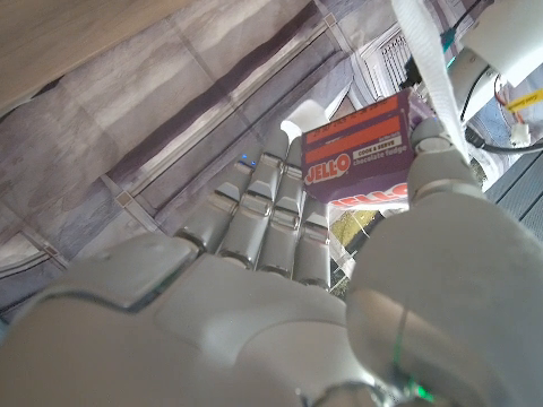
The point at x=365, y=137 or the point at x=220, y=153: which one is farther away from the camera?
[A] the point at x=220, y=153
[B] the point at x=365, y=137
[A]
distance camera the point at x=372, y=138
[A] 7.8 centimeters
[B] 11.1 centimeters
[B]
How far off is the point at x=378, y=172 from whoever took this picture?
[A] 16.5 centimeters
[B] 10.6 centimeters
[B]
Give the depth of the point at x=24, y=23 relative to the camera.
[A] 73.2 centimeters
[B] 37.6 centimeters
[B]
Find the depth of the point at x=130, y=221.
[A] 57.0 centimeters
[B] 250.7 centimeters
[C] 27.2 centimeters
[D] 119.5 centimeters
[A]
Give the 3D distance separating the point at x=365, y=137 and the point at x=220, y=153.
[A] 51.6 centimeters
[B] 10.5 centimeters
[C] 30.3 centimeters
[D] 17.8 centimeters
[A]
